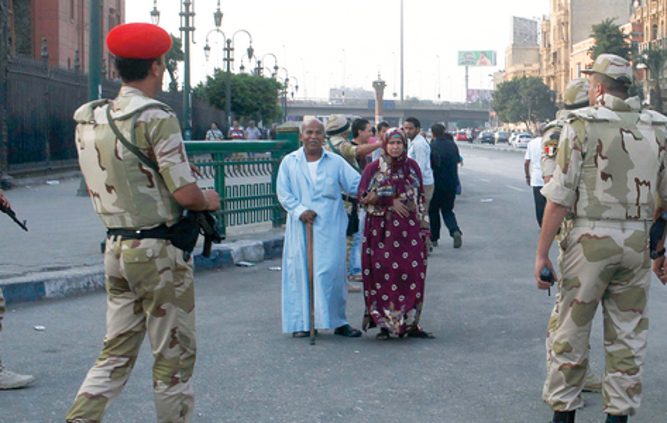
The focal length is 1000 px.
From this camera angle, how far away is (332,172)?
7442mm

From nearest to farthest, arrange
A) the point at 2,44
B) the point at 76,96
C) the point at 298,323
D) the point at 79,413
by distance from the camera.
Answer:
the point at 79,413, the point at 298,323, the point at 2,44, the point at 76,96

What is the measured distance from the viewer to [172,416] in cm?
400

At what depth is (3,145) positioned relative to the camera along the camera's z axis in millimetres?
21085

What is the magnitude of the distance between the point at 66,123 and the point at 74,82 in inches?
51.6

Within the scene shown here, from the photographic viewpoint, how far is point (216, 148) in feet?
39.8

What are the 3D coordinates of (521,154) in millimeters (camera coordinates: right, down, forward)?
(11872, -3614, 63104)

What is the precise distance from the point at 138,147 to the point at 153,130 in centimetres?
9

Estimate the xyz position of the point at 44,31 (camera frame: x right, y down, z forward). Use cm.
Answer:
(-1299, -808, 4508)

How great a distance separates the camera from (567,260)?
14.6 ft

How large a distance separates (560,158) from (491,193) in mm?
20496

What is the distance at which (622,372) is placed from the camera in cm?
440

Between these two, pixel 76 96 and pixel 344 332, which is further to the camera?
pixel 76 96

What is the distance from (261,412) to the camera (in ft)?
17.2

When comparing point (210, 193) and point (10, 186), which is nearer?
point (210, 193)

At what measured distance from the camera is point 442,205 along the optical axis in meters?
13.3

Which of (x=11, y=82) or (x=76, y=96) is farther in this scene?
(x=76, y=96)

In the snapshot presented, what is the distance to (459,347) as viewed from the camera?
22.6 ft

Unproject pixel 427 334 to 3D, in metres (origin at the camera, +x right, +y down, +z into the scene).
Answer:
(0.69, 0.90, 7.28)

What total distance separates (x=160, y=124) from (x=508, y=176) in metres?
30.2

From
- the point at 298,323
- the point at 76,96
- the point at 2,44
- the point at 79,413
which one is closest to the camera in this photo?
the point at 79,413

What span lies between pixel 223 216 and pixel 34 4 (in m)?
35.6

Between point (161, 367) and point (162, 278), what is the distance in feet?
1.19
